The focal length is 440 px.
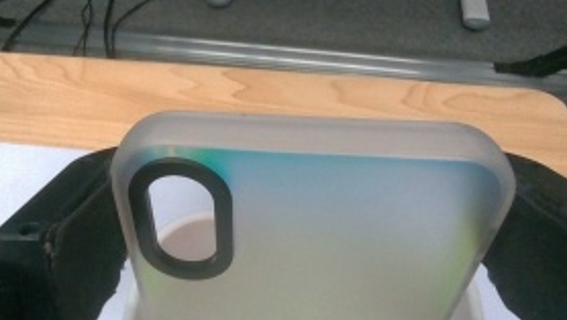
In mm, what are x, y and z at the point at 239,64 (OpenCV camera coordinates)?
(-120, -260, 1189)

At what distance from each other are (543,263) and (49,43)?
1.37 metres

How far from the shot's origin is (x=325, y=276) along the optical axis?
81 mm

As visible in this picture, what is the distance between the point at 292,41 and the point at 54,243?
1.23m

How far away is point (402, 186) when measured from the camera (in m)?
0.07

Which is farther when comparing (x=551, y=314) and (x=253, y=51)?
(x=253, y=51)

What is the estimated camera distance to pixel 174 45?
1.22 m

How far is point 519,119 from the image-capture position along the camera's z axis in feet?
1.04

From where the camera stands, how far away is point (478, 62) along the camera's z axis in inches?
48.58

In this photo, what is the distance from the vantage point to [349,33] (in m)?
1.27

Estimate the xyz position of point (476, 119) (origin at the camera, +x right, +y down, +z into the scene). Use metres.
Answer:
(0.131, -0.028, 0.311)

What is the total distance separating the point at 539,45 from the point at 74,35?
1.32 metres

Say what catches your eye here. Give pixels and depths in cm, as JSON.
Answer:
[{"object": "translucent frosted phone case", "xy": [323, 251], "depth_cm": 7.7}]

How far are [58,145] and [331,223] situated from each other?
26.1 centimetres

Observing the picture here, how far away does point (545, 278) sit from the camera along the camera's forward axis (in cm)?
7.6

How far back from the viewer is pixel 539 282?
0.08m

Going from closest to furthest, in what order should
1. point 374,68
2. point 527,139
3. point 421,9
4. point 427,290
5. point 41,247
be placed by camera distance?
point 41,247
point 427,290
point 527,139
point 374,68
point 421,9

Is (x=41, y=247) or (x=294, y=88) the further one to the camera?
(x=294, y=88)
